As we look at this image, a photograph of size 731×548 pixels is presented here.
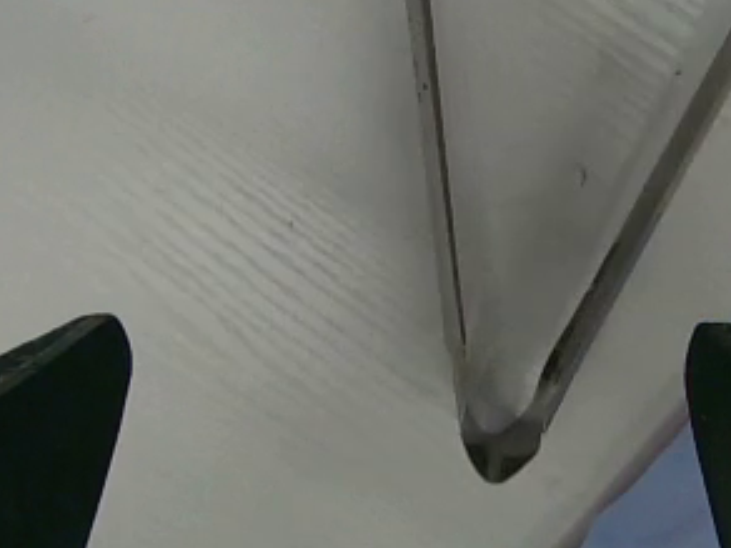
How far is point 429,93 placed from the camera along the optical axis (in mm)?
235

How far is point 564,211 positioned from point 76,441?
0.462 ft

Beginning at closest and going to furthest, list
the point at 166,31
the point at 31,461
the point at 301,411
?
the point at 31,461 < the point at 166,31 < the point at 301,411

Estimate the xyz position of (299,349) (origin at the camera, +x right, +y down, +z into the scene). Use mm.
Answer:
(-17, 19, 258)

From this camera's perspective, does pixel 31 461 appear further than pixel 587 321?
No

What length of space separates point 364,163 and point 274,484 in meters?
0.091

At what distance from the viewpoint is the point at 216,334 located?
260 mm

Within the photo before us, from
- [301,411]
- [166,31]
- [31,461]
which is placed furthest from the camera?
[301,411]

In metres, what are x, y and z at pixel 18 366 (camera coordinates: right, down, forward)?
(-0.042, 0.011, 0.124)

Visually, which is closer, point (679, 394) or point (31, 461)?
point (31, 461)

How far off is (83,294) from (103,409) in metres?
0.120

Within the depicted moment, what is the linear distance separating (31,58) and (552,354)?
5.89 inches

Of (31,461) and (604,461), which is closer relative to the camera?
(31,461)

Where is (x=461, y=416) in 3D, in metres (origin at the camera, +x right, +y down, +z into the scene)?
(0.025, 0.037, 0.257)

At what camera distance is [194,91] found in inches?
9.55

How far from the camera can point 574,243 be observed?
0.241 metres

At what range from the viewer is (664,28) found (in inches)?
8.83

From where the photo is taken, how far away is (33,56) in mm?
246

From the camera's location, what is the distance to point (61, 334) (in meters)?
0.139

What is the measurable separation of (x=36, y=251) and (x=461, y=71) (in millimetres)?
119

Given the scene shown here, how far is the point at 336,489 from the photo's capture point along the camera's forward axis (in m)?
0.268

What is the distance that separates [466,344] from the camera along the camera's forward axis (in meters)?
0.252

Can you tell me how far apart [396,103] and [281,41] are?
0.104ft
